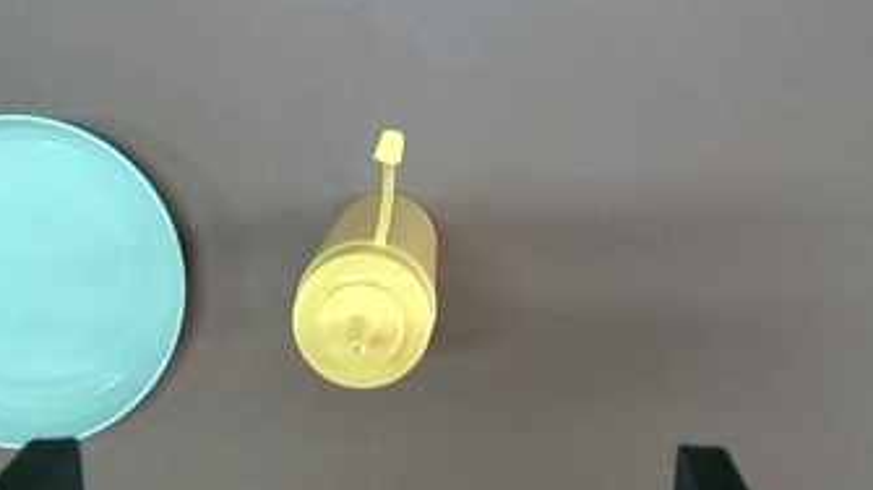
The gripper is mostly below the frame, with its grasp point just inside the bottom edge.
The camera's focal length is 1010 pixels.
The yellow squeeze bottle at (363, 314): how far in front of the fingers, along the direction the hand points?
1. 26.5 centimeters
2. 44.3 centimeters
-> 1
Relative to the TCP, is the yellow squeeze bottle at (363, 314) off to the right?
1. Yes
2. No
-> 2
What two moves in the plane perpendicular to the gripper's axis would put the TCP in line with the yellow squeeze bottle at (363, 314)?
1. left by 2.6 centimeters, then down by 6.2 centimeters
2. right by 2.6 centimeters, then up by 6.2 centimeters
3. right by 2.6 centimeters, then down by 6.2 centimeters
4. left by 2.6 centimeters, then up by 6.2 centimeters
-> 1
